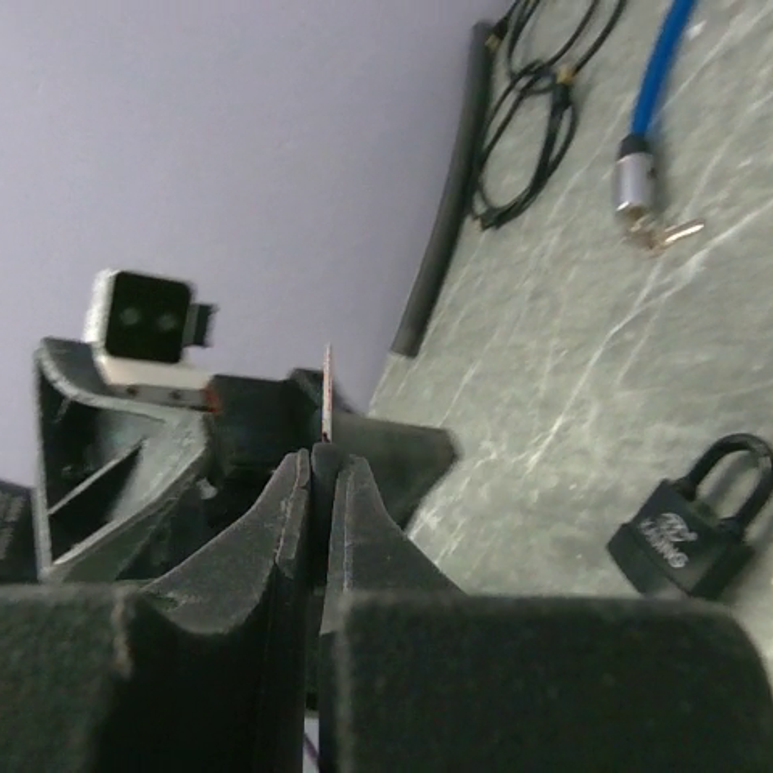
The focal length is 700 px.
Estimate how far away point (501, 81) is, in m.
0.713
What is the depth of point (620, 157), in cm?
45.4
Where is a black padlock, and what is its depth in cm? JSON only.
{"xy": [691, 524], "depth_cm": 31.5}
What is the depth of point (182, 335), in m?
0.337
